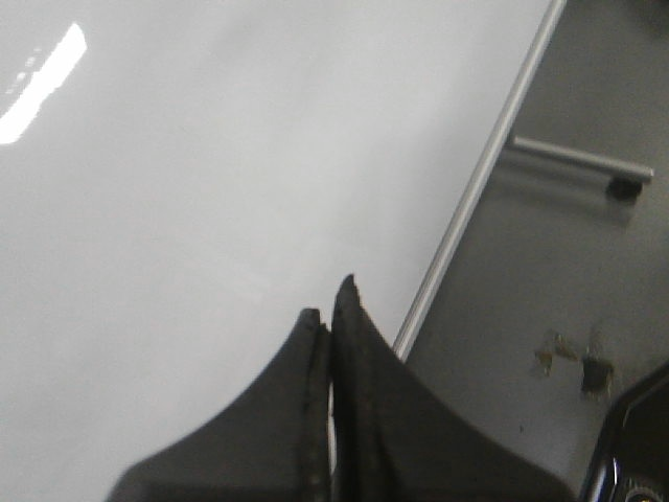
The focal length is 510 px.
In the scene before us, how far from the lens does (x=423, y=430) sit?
72 mm

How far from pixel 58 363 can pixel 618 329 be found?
3.473 feet

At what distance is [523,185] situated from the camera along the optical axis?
4.161 ft

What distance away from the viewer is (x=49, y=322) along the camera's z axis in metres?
0.274

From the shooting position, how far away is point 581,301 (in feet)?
3.572

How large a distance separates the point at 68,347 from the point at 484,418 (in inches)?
35.91

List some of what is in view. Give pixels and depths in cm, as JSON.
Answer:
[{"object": "metal bar", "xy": [580, 159], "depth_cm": 116.6}, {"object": "grey table", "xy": [564, 315], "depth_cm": 108.2}]

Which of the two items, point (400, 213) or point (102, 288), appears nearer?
point (102, 288)

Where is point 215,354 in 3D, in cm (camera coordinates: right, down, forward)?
(-7.5, 7.9, 32.3)

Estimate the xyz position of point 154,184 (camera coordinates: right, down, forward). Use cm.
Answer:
(-10.5, -2.5, 29.8)

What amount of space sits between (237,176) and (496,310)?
92.4 centimetres

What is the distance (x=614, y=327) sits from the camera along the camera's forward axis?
1.046m

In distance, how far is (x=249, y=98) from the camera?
327 millimetres

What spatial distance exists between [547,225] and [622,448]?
1.678 ft

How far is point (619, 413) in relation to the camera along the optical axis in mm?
902

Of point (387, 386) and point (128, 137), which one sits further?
point (128, 137)

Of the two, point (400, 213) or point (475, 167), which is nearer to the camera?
point (400, 213)

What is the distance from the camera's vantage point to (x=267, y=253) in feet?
1.111
